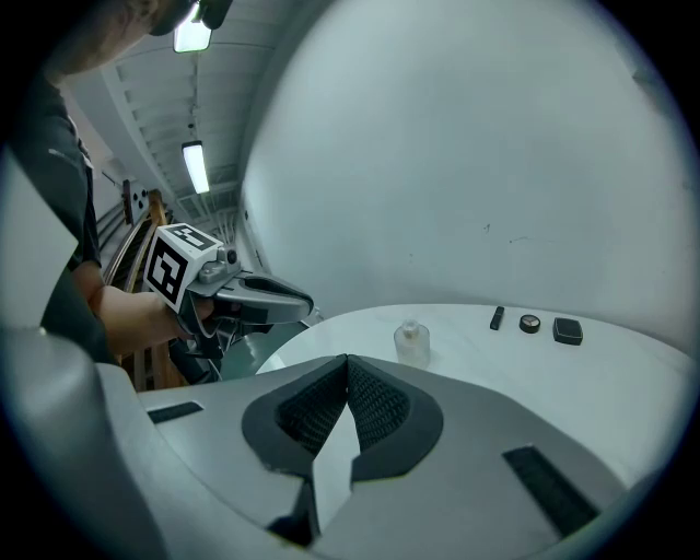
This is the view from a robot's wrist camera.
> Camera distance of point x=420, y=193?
It's roughly 43.5 centimeters from the lens.
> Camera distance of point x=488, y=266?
It's roughly 36.6 centimeters from the lens.
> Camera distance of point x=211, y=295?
It's roughly 13.4 centimeters from the lens.
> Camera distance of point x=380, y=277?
It's roughly 70.4 centimeters from the lens.
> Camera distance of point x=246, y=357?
It's roughly 168.4 centimeters from the lens.
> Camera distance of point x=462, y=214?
It's roughly 37.4 centimeters from the lens.
